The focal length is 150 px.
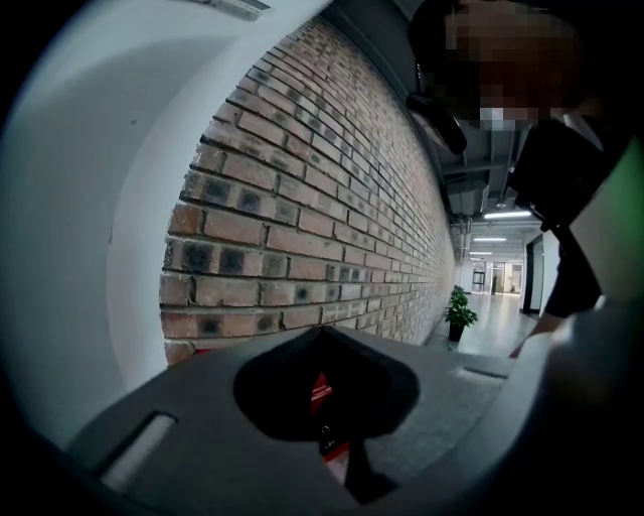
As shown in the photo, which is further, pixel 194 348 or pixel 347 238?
pixel 347 238

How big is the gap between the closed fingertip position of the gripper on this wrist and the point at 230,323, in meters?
0.24

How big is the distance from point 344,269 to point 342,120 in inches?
21.56

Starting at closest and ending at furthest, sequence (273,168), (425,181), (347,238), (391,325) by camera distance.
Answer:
1. (273,168)
2. (347,238)
3. (391,325)
4. (425,181)

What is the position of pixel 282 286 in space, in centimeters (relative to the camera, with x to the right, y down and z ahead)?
(-8.6, 7.4, 32.8)

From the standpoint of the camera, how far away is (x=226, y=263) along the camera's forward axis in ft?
0.82

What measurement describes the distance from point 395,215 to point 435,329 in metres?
3.08

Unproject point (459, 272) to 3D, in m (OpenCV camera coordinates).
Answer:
(4.876, 0.674, 4.227)

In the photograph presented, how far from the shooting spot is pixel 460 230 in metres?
3.49

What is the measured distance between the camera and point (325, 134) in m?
0.40

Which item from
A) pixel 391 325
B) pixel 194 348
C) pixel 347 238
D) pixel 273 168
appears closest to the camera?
pixel 194 348

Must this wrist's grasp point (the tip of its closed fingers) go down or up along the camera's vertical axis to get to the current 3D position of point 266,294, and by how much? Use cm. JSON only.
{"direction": "down", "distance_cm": 3.4}

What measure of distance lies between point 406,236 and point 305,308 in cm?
77.6

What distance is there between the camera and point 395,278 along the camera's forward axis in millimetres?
753

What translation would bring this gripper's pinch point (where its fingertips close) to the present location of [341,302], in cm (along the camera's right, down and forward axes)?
(5.7, 10.3, 35.3)

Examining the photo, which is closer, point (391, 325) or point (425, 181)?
point (391, 325)

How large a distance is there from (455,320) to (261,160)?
119.07 inches

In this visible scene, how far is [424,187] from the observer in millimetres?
1284

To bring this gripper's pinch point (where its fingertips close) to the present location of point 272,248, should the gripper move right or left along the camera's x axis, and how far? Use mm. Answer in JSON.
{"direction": "left", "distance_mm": 111}

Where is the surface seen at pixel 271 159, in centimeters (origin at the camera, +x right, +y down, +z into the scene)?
(-11.1, -21.0, 29.8)

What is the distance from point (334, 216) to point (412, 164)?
1104mm

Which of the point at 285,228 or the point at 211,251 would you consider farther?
the point at 285,228

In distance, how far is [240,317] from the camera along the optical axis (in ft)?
0.88

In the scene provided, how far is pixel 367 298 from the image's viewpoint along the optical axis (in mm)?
567

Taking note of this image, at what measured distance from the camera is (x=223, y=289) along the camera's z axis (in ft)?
0.81

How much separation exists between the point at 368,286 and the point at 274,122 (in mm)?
607

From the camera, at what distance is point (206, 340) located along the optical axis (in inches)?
8.68
